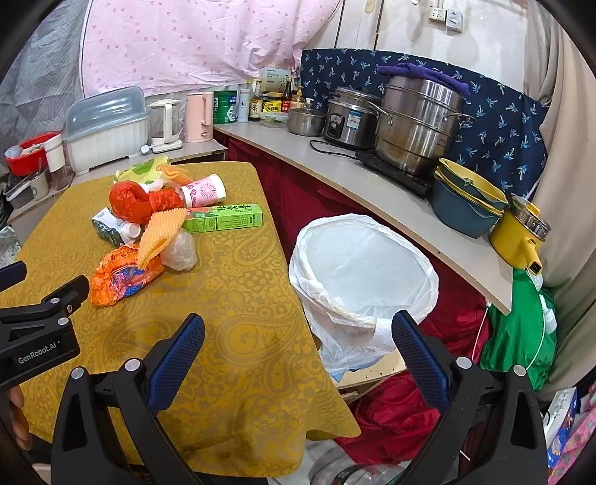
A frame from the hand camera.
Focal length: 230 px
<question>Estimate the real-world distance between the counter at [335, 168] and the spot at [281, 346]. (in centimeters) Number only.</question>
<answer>56.0</answer>
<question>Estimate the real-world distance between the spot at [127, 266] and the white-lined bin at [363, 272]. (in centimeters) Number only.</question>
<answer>46.9</answer>
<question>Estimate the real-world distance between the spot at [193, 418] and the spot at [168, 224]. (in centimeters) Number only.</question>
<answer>24.1</answer>
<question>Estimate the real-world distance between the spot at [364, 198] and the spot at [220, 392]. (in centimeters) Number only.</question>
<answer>48.6</answer>
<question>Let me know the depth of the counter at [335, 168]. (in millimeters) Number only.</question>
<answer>662</answer>
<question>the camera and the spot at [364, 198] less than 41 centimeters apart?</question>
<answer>No.</answer>
